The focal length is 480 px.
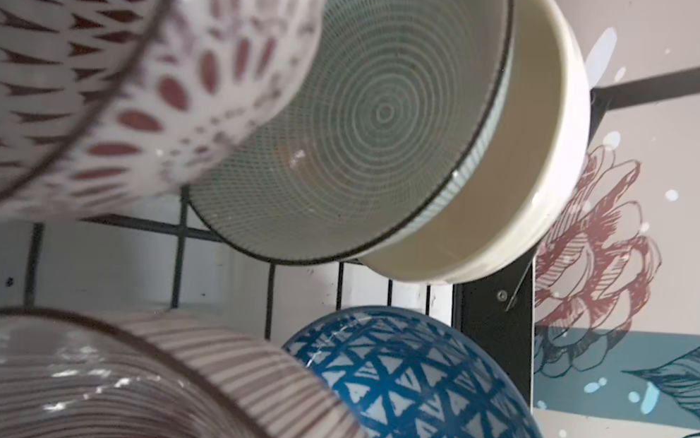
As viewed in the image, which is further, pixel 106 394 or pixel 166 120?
pixel 106 394

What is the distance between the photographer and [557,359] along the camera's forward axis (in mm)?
488

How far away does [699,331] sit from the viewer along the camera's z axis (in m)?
0.40

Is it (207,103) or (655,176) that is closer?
(207,103)

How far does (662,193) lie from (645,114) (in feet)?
0.27

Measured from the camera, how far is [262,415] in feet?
0.21

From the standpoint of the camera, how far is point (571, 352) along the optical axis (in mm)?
479

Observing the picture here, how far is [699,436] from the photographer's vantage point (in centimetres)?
38.6

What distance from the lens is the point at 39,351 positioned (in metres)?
0.10

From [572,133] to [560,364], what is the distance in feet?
1.38

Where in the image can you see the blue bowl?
(442, 429)

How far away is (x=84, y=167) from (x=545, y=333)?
517 mm

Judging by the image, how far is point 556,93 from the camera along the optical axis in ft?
0.44

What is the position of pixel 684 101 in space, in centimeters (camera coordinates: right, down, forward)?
(33.3, -10.9, 44.7)

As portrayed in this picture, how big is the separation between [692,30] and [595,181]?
0.16m

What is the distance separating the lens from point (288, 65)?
0.09m

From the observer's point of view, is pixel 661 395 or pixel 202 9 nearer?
pixel 202 9

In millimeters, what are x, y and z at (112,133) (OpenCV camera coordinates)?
(-30, -10, 68)
